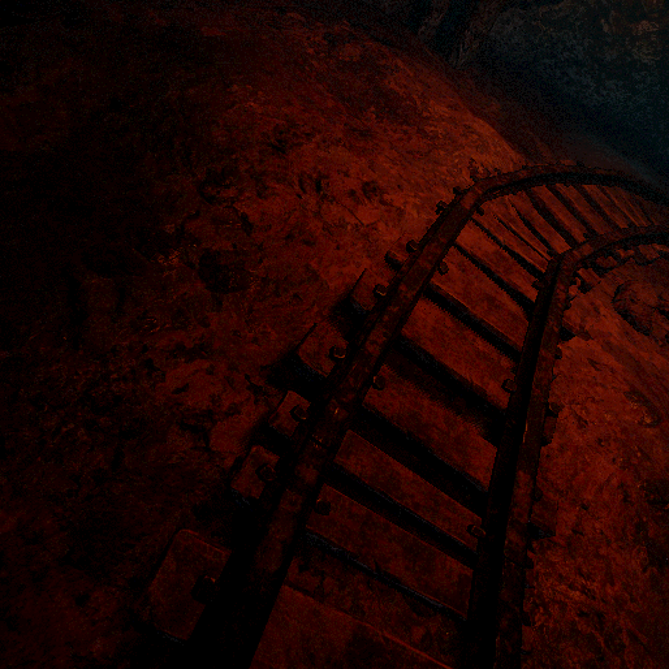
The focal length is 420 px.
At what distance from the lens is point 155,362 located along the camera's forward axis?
1.50 metres

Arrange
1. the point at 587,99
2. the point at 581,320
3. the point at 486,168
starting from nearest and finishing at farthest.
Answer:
the point at 581,320 → the point at 486,168 → the point at 587,99

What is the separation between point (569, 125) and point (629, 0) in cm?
138

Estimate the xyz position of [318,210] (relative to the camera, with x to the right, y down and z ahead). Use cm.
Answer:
(-8, -61, 201)

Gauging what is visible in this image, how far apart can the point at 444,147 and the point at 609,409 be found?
1.93 m

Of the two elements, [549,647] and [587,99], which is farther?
[587,99]

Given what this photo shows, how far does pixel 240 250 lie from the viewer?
182 cm

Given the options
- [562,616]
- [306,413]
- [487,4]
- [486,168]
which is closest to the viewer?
[306,413]

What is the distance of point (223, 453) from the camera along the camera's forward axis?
1414 millimetres

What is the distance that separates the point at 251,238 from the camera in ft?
6.13

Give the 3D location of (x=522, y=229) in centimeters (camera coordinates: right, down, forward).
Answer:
(125, -70, 266)

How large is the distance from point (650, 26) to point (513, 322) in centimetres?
490

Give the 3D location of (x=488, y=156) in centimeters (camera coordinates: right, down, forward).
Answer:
(113, -130, 293)

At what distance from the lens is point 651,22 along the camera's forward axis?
14.2ft

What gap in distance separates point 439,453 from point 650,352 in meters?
2.07

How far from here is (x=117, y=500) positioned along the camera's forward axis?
1243 mm

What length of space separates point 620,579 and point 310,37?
3672 mm

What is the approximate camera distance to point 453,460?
155cm

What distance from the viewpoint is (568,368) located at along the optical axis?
2.24 m

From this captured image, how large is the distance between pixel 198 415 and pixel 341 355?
534mm

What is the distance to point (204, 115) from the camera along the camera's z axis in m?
2.04

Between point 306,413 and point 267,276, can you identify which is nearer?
point 306,413

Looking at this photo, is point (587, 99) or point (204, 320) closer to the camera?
point (204, 320)
